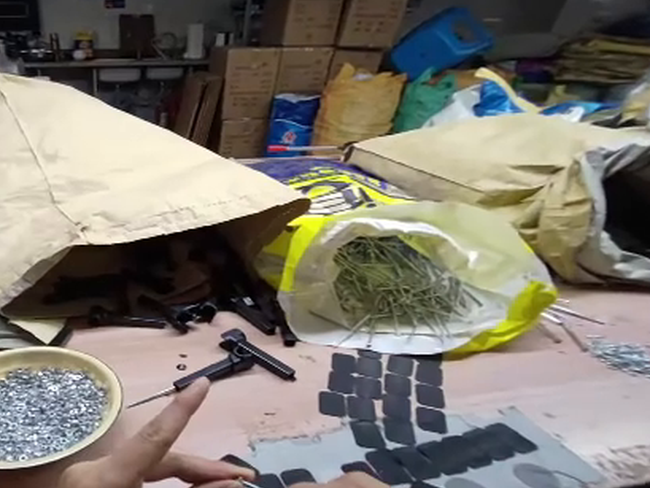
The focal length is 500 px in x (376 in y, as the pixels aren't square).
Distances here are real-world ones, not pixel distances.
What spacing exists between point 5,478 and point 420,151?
94.6cm

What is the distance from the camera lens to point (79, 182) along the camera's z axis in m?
0.74

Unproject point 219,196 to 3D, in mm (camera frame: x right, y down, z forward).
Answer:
(-135, -82, 650)

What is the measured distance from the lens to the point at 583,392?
66.3 centimetres

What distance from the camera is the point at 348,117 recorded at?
274.7 cm

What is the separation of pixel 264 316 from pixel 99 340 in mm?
223

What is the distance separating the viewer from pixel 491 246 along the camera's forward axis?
75.0 centimetres

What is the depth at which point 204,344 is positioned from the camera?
0.60m

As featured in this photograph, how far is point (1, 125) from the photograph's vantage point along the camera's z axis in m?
0.72

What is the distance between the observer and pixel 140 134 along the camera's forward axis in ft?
2.73

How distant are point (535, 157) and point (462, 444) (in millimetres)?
648

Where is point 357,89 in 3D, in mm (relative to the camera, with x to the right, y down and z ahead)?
(114, -998, 2734)

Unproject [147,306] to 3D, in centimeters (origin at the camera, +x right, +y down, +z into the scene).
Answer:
(-23.3, 11.1, 64.2)

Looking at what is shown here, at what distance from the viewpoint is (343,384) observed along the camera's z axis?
58.2cm

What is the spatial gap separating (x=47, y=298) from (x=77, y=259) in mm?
132

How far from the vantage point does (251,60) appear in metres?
2.61
